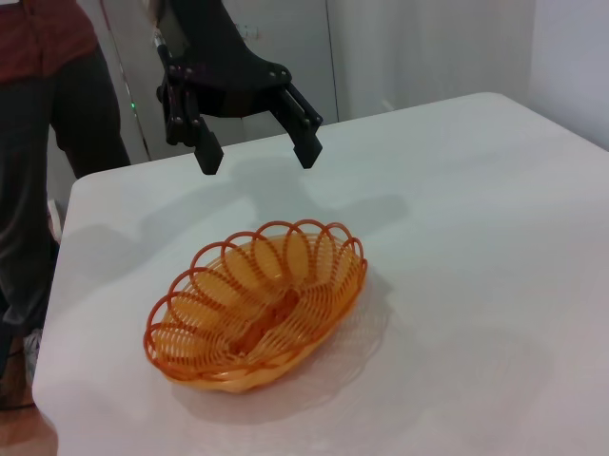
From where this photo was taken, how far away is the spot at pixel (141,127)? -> 1888 millimeters
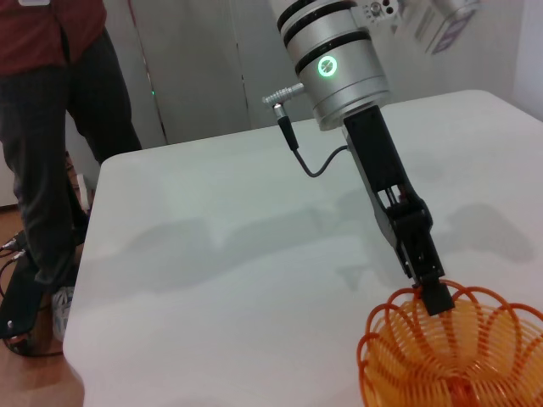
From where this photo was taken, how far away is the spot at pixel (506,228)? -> 532 millimeters
